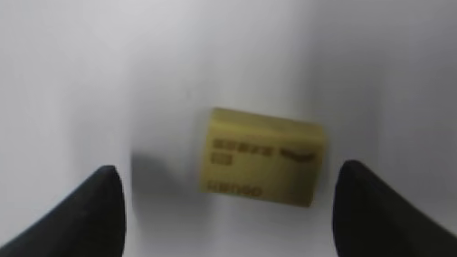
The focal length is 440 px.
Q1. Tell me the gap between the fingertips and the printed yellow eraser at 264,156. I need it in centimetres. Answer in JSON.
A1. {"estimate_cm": 1.6}

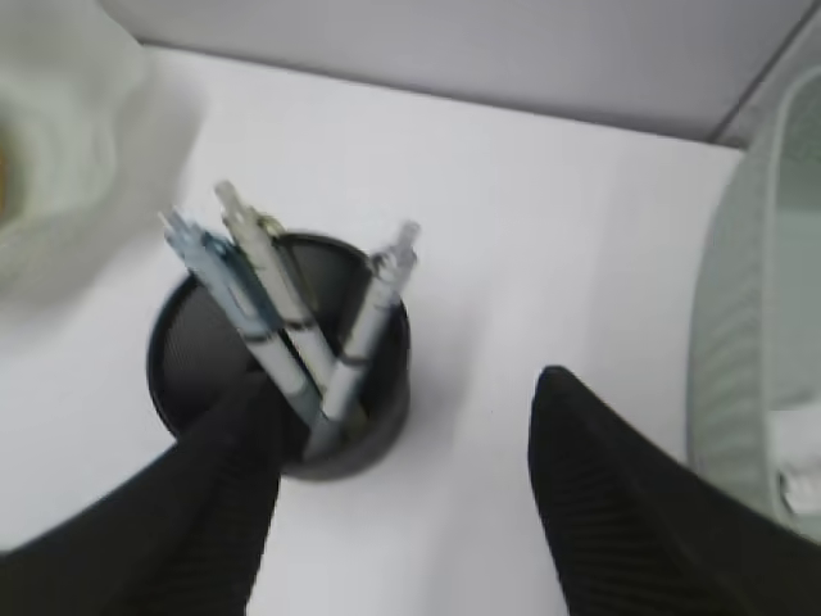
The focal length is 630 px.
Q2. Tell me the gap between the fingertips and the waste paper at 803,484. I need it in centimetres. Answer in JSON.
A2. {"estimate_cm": 23.0}

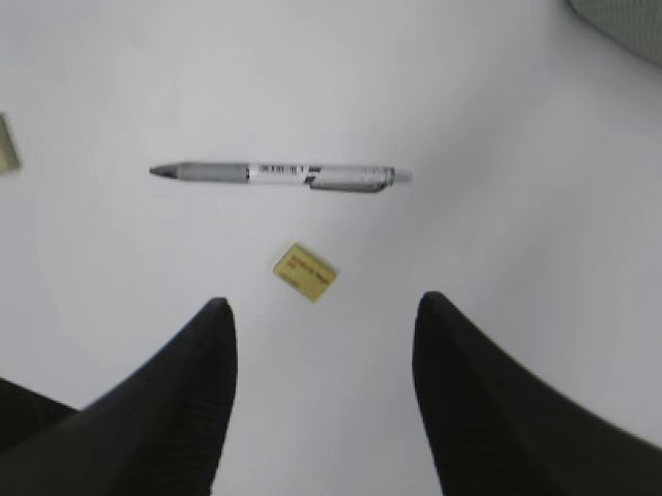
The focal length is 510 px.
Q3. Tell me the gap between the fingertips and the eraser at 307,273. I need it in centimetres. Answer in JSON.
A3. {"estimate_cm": 17.8}

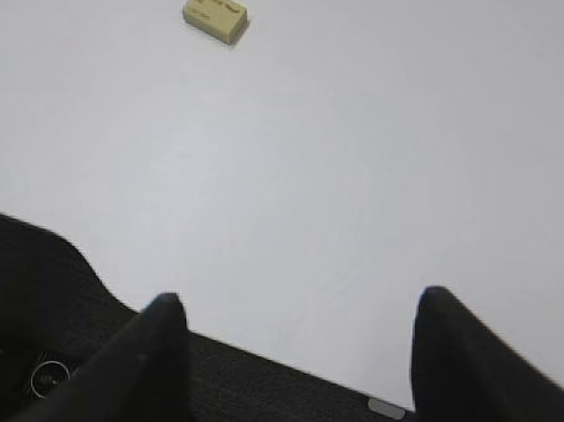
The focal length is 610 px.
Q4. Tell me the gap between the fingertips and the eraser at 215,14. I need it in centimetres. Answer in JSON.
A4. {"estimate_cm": 27.2}

